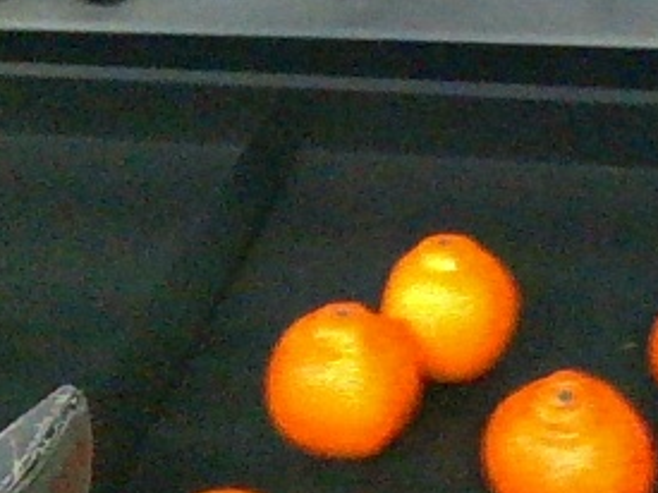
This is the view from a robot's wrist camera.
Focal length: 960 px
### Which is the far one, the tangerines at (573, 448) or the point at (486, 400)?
point at (486, 400)

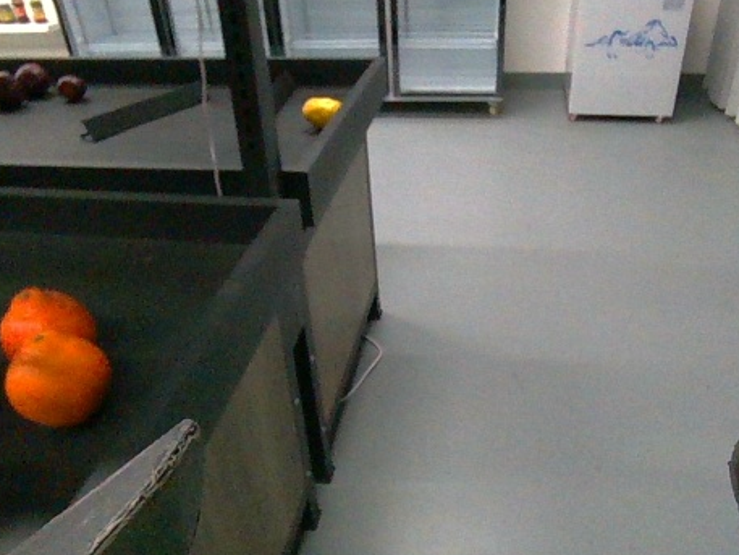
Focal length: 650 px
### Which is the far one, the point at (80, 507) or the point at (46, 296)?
point at (46, 296)

